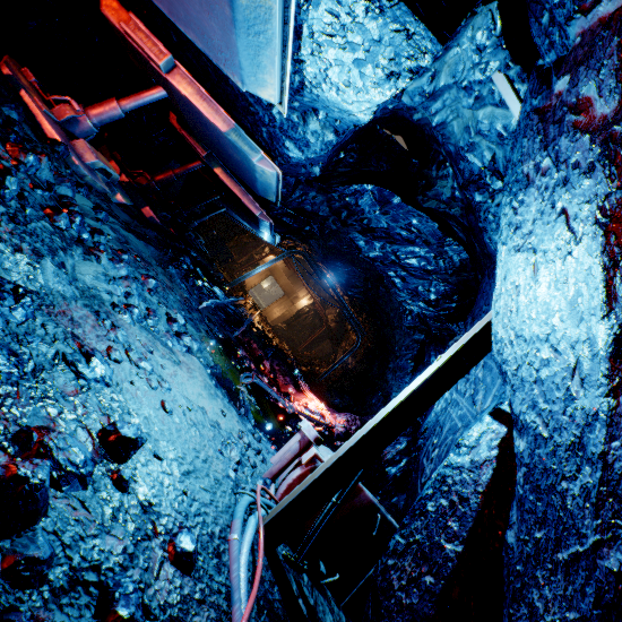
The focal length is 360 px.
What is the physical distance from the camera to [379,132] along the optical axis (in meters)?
7.12

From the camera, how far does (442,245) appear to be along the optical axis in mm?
6603

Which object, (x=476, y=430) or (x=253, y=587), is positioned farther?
(x=476, y=430)

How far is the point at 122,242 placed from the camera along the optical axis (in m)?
4.88

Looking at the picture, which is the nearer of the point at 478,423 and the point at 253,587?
the point at 253,587

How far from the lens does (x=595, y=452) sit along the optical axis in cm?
122

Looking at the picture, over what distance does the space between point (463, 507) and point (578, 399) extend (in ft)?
5.41

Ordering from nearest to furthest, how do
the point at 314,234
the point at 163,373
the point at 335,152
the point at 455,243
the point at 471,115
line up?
the point at 163,373 → the point at 471,115 → the point at 335,152 → the point at 455,243 → the point at 314,234

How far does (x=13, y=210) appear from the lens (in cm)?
247

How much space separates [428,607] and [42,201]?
4317mm

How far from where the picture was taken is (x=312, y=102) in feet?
11.0

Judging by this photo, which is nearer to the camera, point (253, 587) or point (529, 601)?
point (529, 601)

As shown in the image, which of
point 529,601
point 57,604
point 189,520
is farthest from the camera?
point 189,520

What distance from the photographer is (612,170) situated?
1.28 meters

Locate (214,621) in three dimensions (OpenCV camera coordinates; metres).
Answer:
(-0.45, 1.46, 1.72)

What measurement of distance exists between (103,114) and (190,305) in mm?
3038

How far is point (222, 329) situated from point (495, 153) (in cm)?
581

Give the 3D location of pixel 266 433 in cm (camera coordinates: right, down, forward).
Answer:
(-67, 189, 561)

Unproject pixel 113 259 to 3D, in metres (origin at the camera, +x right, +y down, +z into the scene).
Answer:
(-2.07, -0.54, 3.91)

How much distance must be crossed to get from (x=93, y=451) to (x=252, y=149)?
13.9 ft

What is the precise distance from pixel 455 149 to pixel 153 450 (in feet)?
16.1

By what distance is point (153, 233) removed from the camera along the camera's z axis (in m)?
7.29

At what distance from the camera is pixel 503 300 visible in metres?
2.35
